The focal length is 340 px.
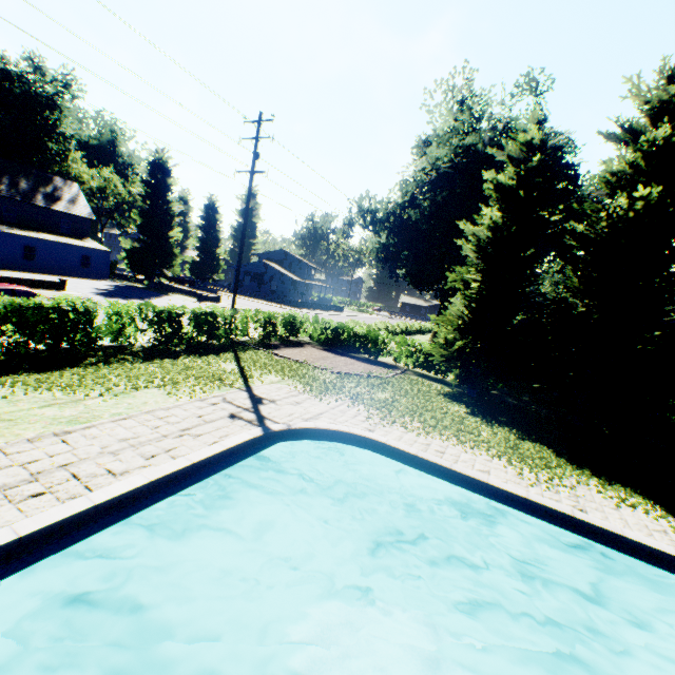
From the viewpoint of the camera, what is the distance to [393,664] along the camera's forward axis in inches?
242

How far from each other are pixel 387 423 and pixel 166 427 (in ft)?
19.8

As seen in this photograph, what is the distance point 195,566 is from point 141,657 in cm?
153

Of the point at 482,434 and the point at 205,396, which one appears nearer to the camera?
the point at 205,396

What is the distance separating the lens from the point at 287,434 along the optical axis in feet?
28.4

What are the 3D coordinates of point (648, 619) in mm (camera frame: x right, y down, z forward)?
(5978, 5430, 6496)

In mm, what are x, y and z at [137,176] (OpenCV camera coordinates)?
(-42341, -34074, 71500)

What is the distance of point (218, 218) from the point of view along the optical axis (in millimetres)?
58156

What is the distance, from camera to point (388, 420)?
416 inches

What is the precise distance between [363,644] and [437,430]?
5552mm

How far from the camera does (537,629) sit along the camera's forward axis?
7293 mm

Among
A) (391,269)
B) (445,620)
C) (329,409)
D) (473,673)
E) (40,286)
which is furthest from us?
(391,269)

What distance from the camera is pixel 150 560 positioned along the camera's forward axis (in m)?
5.98

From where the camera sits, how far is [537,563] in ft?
24.1

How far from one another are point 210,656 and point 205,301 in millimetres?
33036

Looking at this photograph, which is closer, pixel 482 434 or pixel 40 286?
pixel 482 434

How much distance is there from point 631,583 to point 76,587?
9.76 meters

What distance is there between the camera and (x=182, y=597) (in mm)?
6910

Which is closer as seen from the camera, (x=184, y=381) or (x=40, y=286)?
(x=184, y=381)

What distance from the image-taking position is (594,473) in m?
9.34

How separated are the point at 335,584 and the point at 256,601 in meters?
1.79

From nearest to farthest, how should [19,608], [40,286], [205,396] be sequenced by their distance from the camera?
[19,608], [205,396], [40,286]

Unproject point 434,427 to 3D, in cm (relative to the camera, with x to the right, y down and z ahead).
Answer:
(306, 286, 1070)
